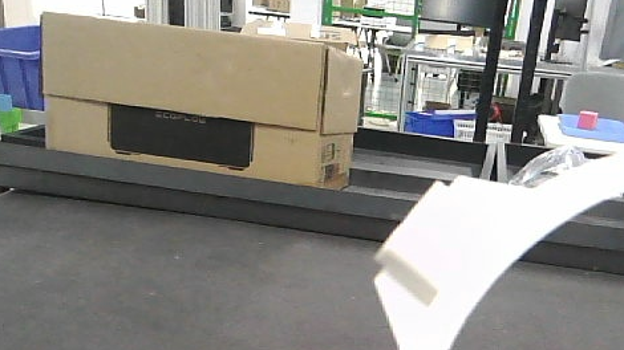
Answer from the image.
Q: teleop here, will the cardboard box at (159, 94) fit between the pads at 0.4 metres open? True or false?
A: true
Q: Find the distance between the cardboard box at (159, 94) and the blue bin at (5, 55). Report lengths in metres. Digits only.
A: 0.86
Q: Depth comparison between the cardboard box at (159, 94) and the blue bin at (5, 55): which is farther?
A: blue bin
